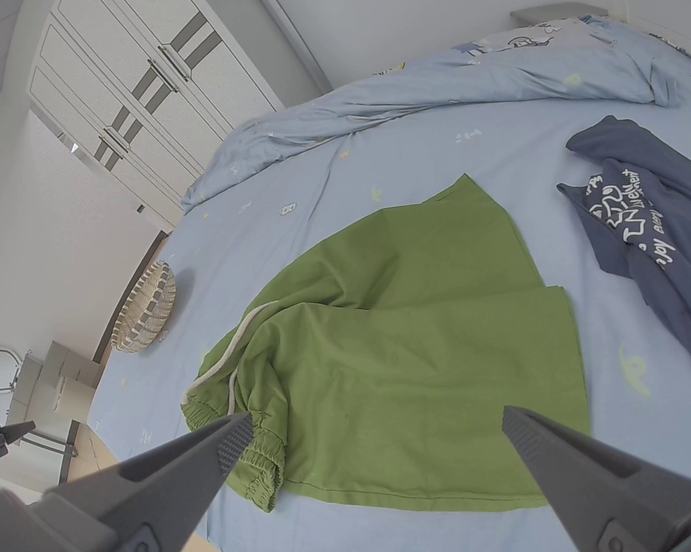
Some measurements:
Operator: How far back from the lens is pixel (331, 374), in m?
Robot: 0.300 m
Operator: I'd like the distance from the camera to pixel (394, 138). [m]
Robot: 0.565 m
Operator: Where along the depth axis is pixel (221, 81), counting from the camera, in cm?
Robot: 110.9 cm
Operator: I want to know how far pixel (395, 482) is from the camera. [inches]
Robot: 8.0 in
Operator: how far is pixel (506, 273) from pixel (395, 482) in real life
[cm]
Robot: 23.7 cm
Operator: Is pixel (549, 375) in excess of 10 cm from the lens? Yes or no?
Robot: Yes
